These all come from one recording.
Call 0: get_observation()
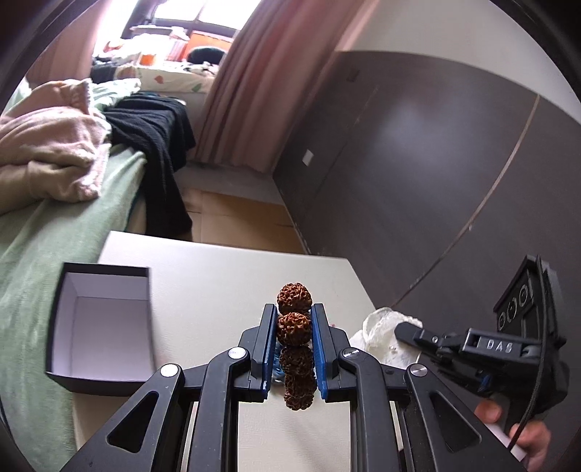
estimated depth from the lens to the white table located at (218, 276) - 28.9 centimeters
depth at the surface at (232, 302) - 26.9 centimeters
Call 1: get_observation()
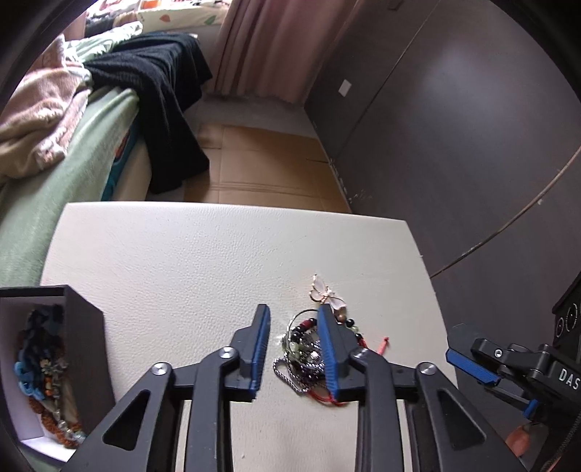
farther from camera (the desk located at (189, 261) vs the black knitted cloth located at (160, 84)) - The black knitted cloth
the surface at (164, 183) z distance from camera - 62.7 centimeters
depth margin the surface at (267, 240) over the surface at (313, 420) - 6.7 centimeters
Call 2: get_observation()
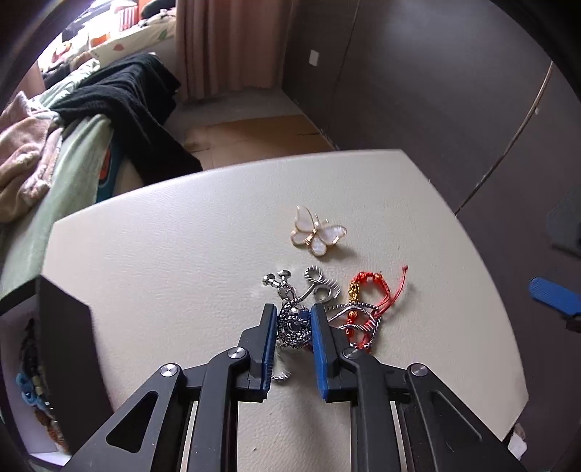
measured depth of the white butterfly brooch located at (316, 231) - 16.1 centimeters
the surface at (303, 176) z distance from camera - 19.5 centimeters
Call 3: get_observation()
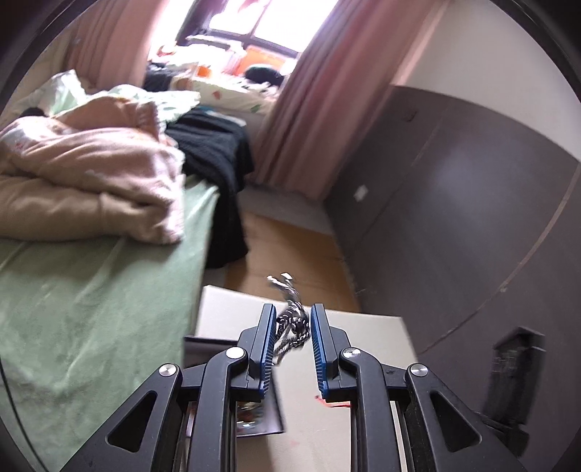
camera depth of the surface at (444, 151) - 75.9 centimeters
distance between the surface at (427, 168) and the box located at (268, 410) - 108.6 centimeters
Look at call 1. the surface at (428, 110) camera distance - 51.7 centimeters
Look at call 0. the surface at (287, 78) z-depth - 113.3 centimeters
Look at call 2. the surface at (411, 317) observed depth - 14.0 centimeters
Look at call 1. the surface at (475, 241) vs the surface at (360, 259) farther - The surface at (475, 241)
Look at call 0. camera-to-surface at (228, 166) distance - 156.0 centimeters
